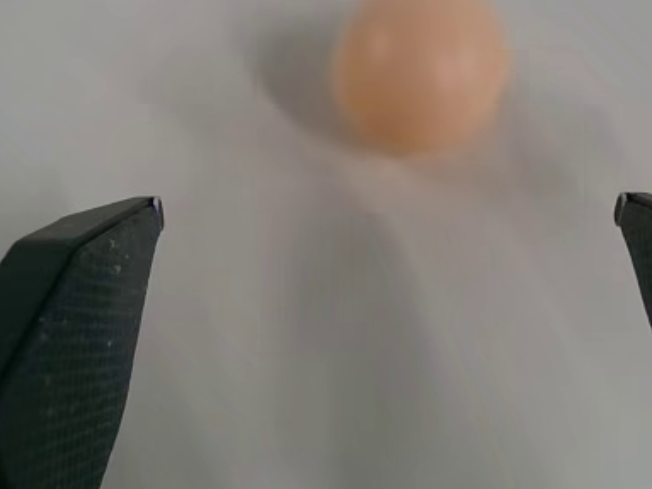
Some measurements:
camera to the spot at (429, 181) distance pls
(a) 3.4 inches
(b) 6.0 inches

(b)

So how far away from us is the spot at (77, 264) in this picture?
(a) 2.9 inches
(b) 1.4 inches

(a)

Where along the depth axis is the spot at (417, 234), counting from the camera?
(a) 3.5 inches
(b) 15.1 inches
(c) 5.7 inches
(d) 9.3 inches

(c)

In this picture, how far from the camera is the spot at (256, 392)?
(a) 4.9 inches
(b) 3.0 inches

(a)

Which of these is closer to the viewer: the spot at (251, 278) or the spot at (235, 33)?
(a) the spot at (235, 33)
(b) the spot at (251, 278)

(b)

